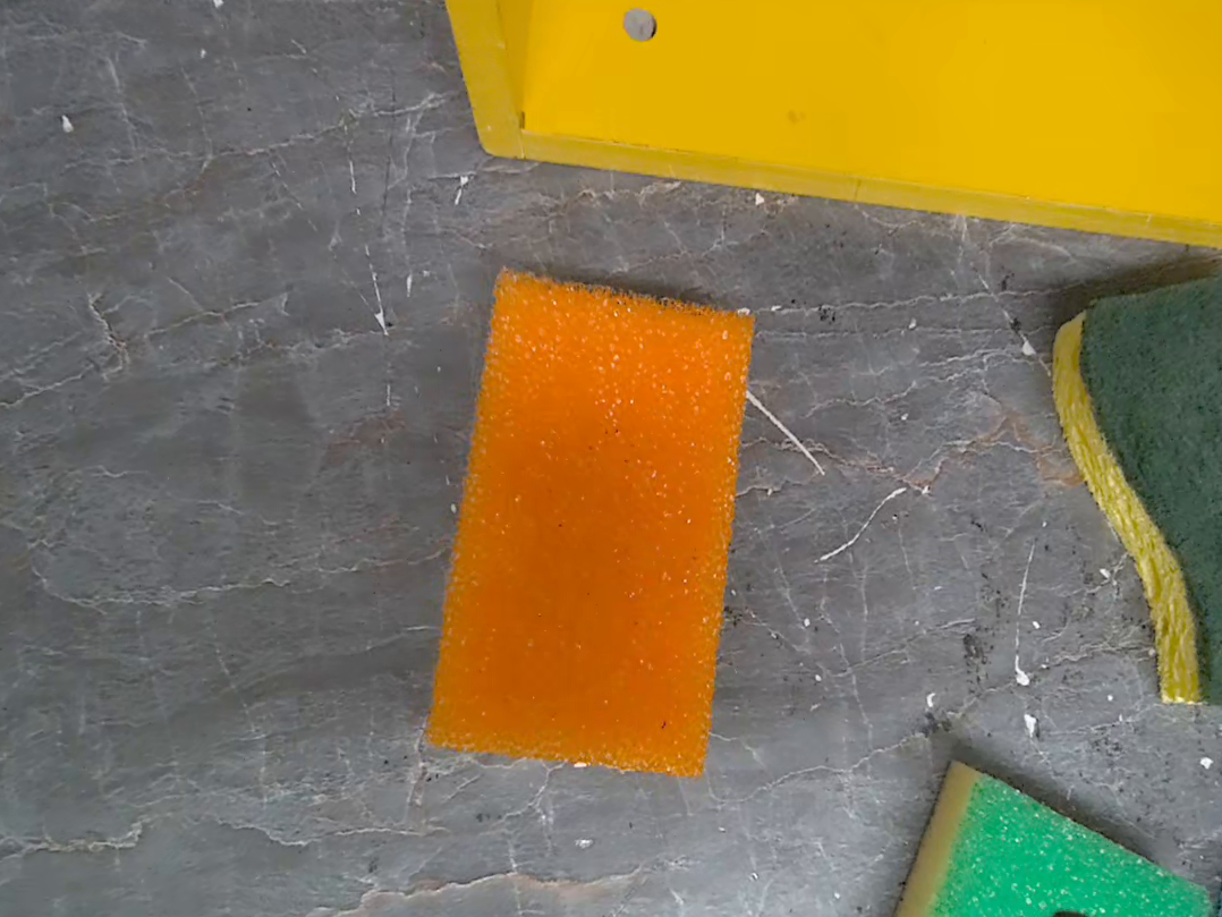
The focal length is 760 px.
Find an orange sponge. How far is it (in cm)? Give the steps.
Location: (593, 531)
Opposite edges: (564, 761), (626, 293)
Size in the image = sqrt((626 - 564)**2 + (761 - 293)**2) = 472 px
Physical size ~ 11.3 cm
Distance = focal length * physical size / size in the image = 760 * 11.3 / 472 = 18.2 cm
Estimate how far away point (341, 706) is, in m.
0.20
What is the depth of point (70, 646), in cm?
19.4
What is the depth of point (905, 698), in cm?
21.6
